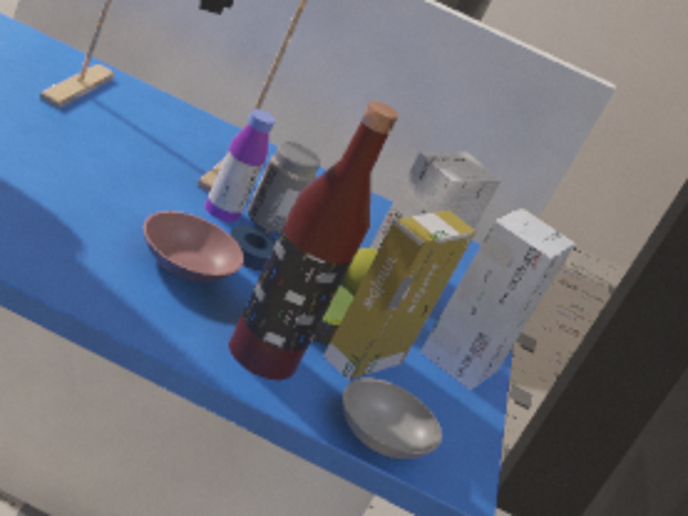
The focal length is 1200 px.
Seen from the camera, the box located at <398, 293> lies at a depth of 1.23 m.
A straight line from the spot at <239, 353> to the spot at <383, 308> would be 0.15 m long.
The Euclidean distance from the bowl located at <192, 246> to the box located at <398, 293> measures 0.26 m.
The spot at <448, 266> is at a depth of 1.28 m.
In the depth comparison of the bowl located at <192, 246> and the bottle located at <311, 256>, the closer one is the bottle.
Along the depth axis, the spot at <180, 132> lies beyond the spot at <525, 256> by 0.30 m.
Relative to the camera, the spot at <353, 199> sits at a depth of 1.13 m.
The Euclidean distance from the spot at <483, 425> to the bottle located at <311, 256> measures 0.31 m.
